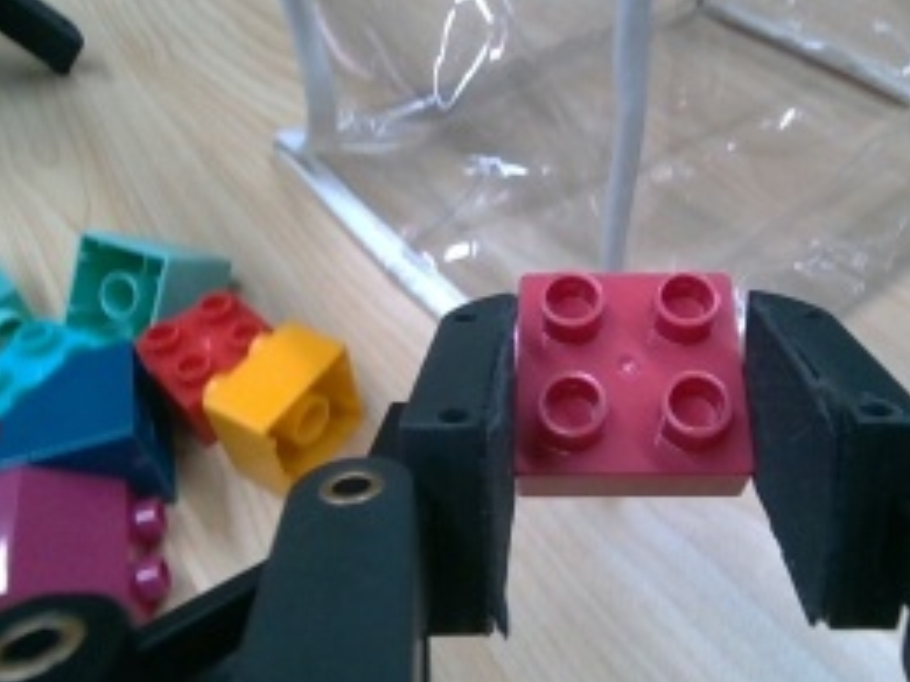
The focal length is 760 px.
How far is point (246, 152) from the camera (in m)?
0.306
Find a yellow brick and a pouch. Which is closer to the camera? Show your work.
Yellow brick: pixel (285, 400), depth ≈ 18.2 cm
Pouch: pixel (530, 106), depth ≈ 33.5 cm
Comparison: 18.2 < 33.5
Closer: yellow brick
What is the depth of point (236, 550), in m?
0.187
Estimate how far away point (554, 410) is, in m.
0.101
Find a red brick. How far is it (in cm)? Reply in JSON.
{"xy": [635, 382], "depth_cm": 10.4}
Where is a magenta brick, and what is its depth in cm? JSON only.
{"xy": [29, 543], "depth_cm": 15.6}
